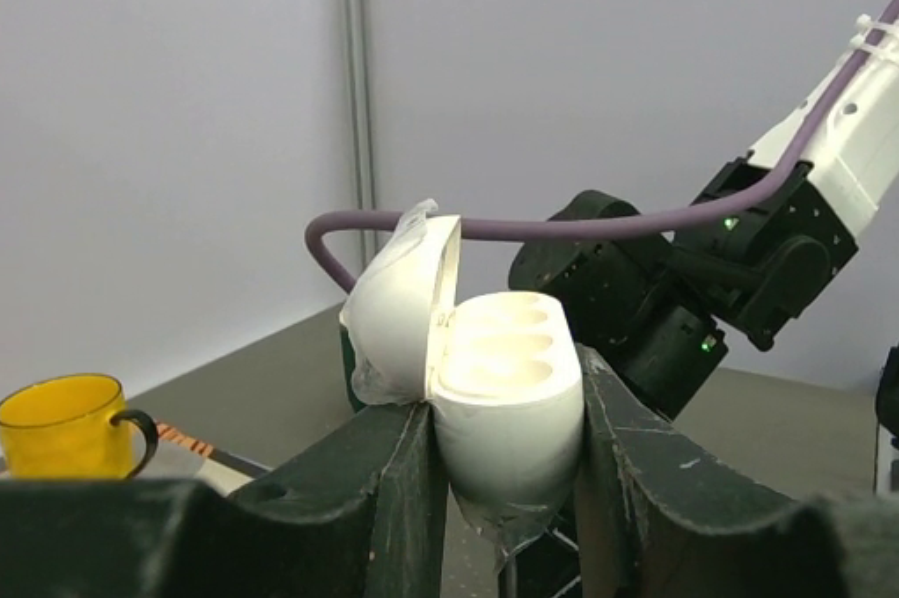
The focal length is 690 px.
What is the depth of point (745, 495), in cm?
7.3
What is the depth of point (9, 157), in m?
0.621
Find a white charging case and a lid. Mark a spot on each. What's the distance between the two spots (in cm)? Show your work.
White charging case: pixel (491, 361), depth ≈ 11.1 cm
Lid: pixel (401, 299), depth ≈ 10.8 cm
Offset across the image ≈ 1.7 cm
Depth offset = 11.1 − 10.8 = 0.3 cm
Distance = √(offset across the image² + depth offset²) = √(1.7² + 0.3²) = 1.7 cm
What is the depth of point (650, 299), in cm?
34.0
